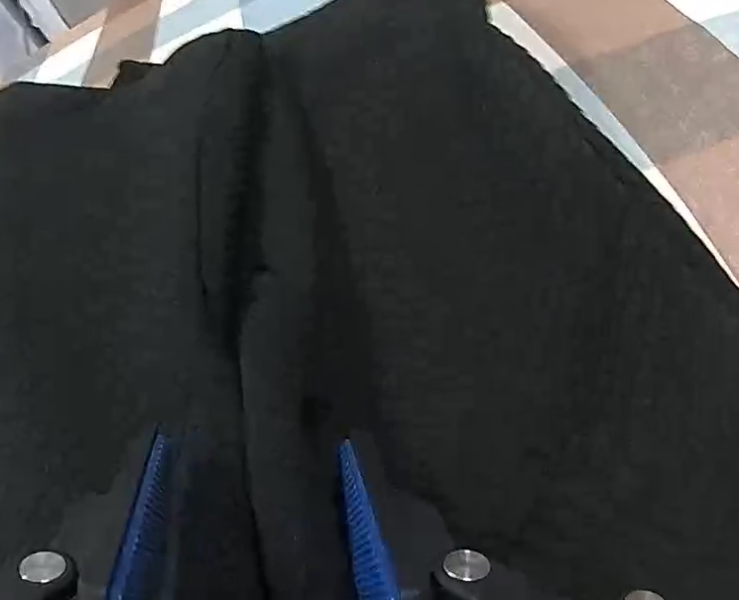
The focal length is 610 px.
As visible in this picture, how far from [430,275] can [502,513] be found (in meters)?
0.07

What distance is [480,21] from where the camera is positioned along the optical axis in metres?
0.21

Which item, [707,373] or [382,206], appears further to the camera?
[382,206]

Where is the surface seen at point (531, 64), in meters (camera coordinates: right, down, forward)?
(0.058, -0.080, 0.194)

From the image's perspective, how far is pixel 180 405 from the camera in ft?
0.54

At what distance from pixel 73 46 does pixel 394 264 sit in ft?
1.57

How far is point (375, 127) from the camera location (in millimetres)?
206

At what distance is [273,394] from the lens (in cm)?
15.2

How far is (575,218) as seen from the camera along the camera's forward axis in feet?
0.53

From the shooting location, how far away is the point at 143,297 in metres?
0.19

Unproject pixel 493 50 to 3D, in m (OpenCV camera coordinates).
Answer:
(0.047, -0.087, 0.200)

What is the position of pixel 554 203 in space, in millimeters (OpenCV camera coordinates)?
(54, -27, 167)

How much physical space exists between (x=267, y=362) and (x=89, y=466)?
63 millimetres

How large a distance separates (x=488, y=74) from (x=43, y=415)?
18.7cm

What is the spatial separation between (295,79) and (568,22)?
0.419 ft

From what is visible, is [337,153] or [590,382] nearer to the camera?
[590,382]

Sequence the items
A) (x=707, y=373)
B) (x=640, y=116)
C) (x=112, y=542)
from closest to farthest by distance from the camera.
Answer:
(x=112, y=542)
(x=707, y=373)
(x=640, y=116)

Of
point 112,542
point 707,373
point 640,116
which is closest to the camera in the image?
point 112,542

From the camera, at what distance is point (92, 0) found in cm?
148.8

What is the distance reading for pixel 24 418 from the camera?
17.2 cm

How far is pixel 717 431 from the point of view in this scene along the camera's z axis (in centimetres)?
12.6

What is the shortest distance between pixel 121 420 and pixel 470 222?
0.12 metres

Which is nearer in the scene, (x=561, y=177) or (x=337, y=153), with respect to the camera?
(x=561, y=177)
